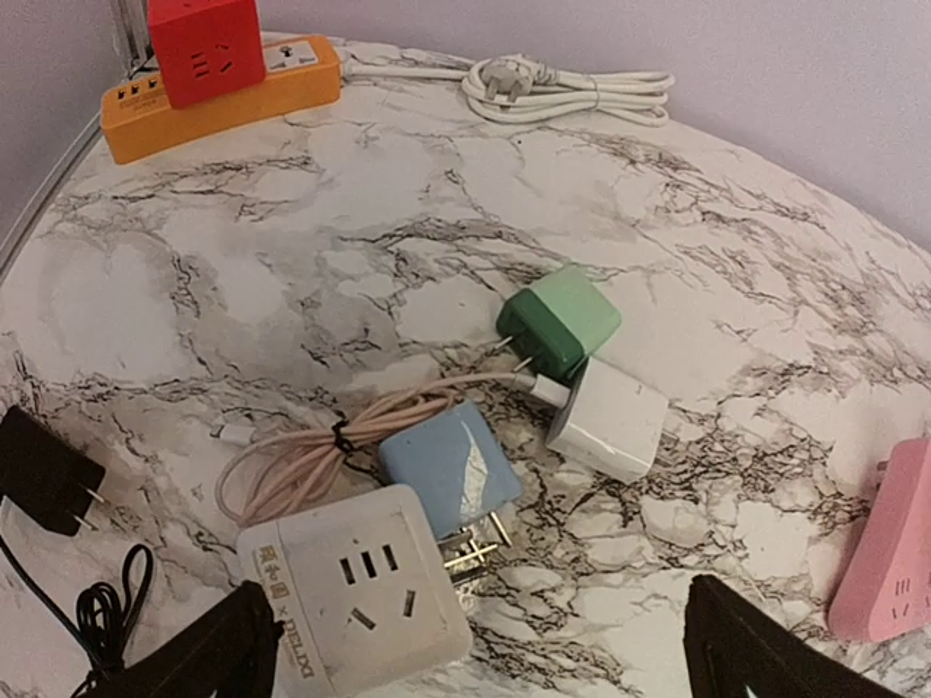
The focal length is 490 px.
If the plug at pixel [53, 486] stays put, must the gripper move to the right to align with it? Answer yes or no.
Answer: no
On which side of the gripper does the pink triangular socket block at pixel [867, 596] appear in the picture, right or left?
Answer: right
The direction from the pink triangular socket block at pixel [867, 596] to the plug at pixel [53, 486] in the image: down or up?
Answer: up
